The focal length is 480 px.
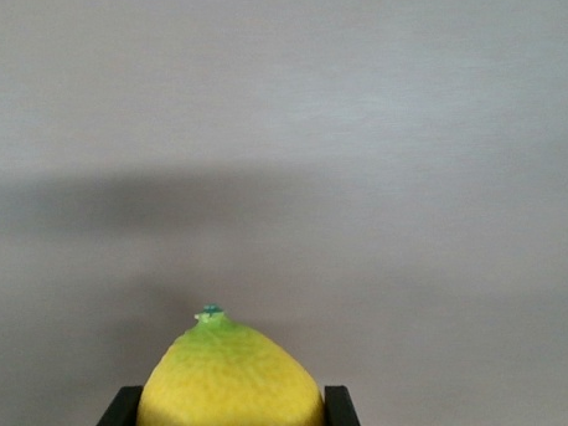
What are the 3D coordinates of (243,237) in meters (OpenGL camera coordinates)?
(-0.020, -0.013, -0.240)

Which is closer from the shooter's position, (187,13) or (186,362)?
(186,362)

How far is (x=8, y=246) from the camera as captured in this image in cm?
23.8

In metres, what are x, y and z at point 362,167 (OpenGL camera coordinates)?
(0.038, 0.022, -0.237)

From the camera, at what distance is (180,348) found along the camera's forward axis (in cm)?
15.0

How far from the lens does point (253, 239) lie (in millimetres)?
240

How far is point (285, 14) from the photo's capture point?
0.228 metres

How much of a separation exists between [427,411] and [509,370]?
0.047 metres

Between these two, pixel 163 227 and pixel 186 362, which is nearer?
pixel 186 362

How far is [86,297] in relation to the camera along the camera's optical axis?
0.242 metres

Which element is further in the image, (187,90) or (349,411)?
(187,90)

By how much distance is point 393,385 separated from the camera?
0.820 feet

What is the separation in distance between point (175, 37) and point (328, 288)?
14.3cm

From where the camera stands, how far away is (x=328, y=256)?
242 mm

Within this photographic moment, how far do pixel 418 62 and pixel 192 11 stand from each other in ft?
0.359

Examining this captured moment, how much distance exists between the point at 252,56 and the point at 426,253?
12.9 centimetres

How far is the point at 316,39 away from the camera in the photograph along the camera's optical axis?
23.0 cm

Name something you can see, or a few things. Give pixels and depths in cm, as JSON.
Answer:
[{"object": "lemon", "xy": [230, 425], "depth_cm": 12.5}]
